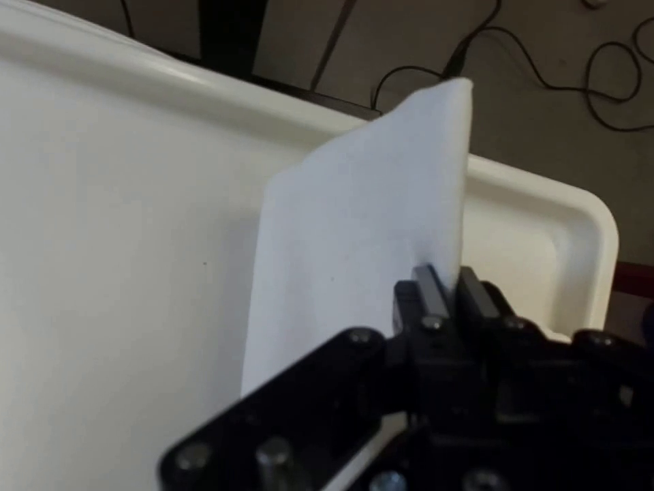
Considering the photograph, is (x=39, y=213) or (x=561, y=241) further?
(x=561, y=241)

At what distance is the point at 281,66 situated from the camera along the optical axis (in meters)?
1.008

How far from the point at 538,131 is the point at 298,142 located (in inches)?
41.95

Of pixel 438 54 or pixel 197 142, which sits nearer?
pixel 197 142

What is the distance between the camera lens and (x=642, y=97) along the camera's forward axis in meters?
1.250

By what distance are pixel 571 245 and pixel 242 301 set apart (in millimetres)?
203

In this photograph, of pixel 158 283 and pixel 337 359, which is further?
pixel 158 283

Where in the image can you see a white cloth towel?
(349,239)

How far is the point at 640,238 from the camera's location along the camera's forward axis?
1.234 m

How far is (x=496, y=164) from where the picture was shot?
27.4 centimetres

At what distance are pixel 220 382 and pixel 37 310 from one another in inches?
3.72

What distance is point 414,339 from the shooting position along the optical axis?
0.397 ft

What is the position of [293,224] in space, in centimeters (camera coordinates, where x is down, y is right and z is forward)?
(-1.0, -1.6, 24.1)

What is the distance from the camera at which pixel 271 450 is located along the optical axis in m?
0.089

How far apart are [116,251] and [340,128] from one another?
0.423ft

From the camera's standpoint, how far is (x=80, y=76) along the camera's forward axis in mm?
252

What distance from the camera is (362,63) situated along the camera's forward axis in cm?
105.2

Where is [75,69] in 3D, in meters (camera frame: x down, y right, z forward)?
(-0.085, -0.121, 0.248)
